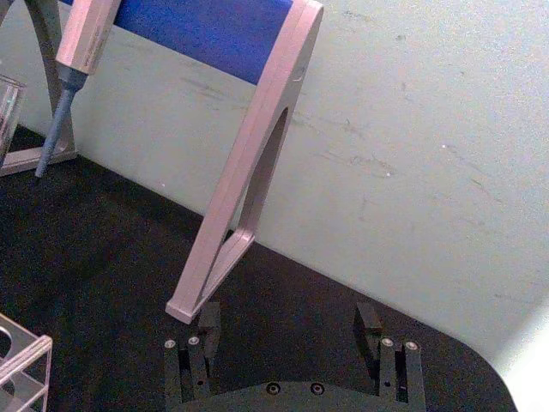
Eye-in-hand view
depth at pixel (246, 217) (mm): 407
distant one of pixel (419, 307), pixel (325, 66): pixel (419, 307)
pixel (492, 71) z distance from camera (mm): 323
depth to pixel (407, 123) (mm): 358
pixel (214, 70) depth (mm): 399
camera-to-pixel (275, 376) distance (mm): 283
